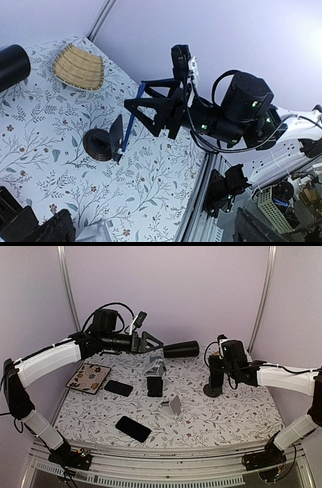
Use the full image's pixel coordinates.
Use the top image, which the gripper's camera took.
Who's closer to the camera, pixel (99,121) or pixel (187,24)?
pixel (99,121)

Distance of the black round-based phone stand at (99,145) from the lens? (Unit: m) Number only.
0.465

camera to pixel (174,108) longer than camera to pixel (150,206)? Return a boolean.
false

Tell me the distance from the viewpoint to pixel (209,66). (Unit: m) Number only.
0.665

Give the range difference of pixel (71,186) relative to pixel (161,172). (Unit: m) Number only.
-0.186

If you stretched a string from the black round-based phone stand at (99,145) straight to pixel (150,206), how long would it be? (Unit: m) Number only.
0.200

